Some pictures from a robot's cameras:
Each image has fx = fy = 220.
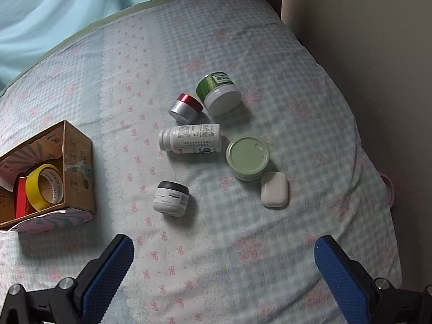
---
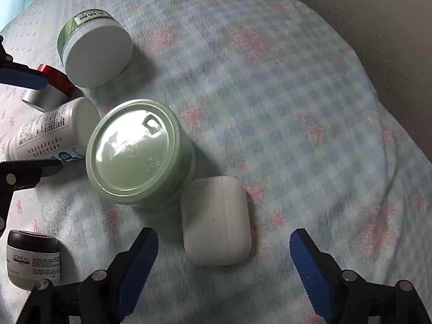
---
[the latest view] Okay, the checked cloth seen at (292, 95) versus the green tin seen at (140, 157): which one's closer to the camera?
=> the green tin
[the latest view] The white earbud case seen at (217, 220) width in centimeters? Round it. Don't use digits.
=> four centimetres
